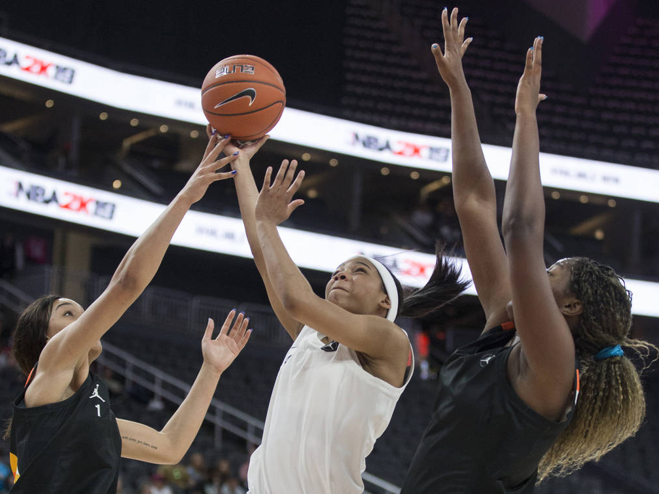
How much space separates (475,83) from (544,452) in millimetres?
21368

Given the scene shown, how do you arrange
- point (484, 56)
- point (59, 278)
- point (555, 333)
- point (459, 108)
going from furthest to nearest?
1. point (484, 56)
2. point (59, 278)
3. point (459, 108)
4. point (555, 333)

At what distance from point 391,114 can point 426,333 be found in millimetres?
5971

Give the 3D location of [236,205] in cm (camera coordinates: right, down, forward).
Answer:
(-236, -106, 2079)

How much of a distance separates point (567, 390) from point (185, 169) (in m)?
20.3

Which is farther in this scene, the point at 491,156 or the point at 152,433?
the point at 491,156

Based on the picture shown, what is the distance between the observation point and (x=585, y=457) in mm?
2616

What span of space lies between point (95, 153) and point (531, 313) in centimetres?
2038

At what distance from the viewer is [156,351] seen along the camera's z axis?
51.7ft

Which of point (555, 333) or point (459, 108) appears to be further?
point (459, 108)

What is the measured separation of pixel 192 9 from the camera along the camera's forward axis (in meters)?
22.4

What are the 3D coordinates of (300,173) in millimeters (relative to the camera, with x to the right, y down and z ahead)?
(-104, -268, 2970)

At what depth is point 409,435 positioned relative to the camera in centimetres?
1522

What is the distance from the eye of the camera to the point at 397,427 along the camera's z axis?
51.0 feet

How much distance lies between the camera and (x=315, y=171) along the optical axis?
22.3 metres

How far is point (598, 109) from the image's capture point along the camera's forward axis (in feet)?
75.3

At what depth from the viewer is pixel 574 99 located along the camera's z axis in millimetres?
23025

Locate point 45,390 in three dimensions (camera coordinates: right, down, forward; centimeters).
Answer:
(-104, 53, 298)

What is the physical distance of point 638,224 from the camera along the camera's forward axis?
2225 cm

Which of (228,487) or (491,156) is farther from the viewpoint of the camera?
(491,156)

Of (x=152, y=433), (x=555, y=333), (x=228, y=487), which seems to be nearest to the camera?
(x=555, y=333)

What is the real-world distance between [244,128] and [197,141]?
58.0 feet

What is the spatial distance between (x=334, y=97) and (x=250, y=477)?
2066 centimetres
